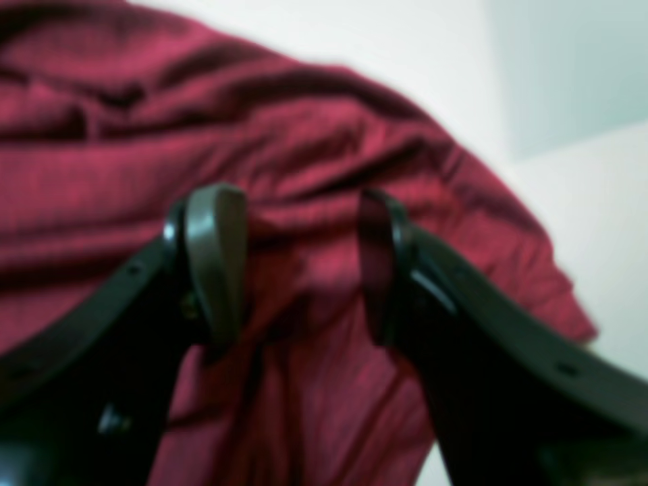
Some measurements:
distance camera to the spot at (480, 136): 17.3cm
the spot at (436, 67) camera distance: 17.9cm
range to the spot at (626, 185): 18.6cm
